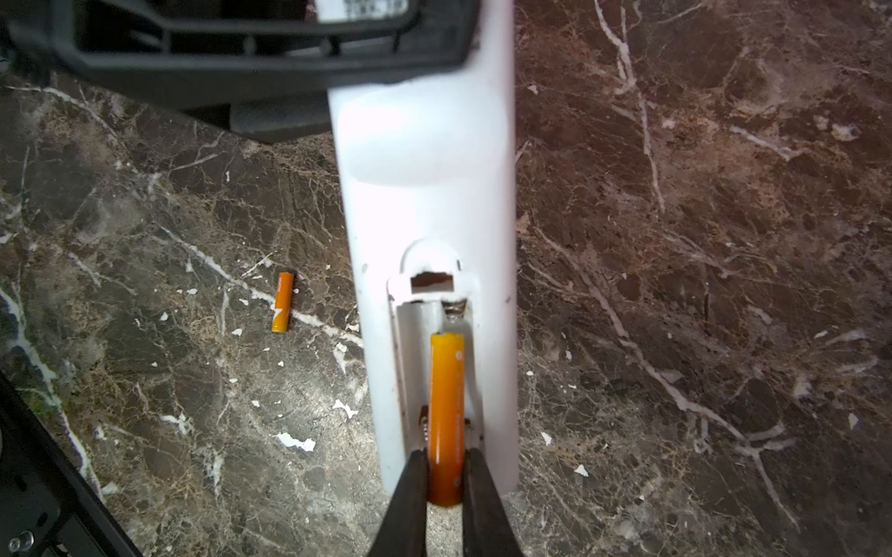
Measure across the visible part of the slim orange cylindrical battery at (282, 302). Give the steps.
Physical size: about 4.2 cm
Opposite edges: (278, 331), (287, 273)
Apparent size = sqrt((287 - 278)^2 + (331 - 273)^2) = 59 px
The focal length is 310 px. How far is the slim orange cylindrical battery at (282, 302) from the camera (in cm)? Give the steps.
Distance from the camera = focal length * physical size / apparent size = 310 * 4.2 / 59 = 22.1 cm
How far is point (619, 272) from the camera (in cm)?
21.9
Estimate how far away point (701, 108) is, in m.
0.23
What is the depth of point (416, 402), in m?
0.10
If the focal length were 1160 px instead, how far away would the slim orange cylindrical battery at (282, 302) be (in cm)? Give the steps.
Distance from the camera = focal length * physical size / apparent size = 1160 * 4.2 / 59 = 82.6 cm
